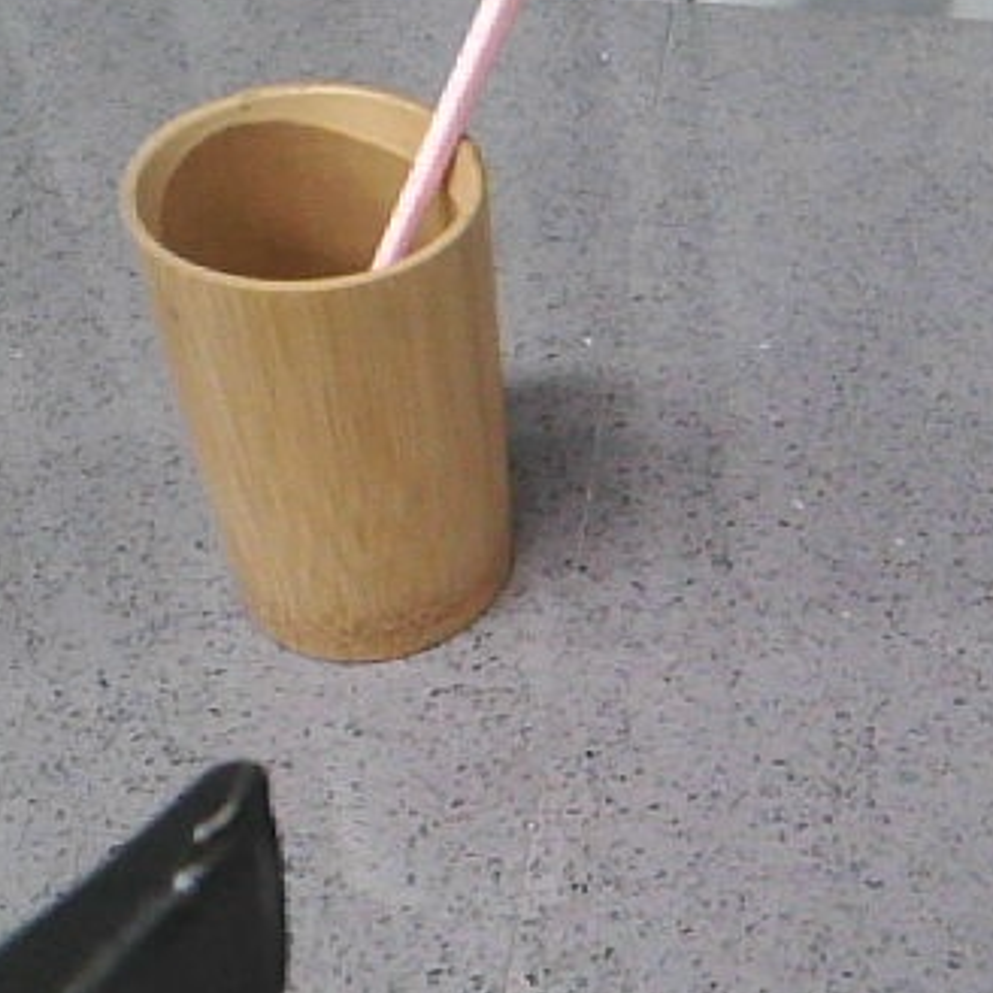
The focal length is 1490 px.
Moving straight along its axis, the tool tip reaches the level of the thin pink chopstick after 25 cm.
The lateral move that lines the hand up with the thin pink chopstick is 6 cm left.
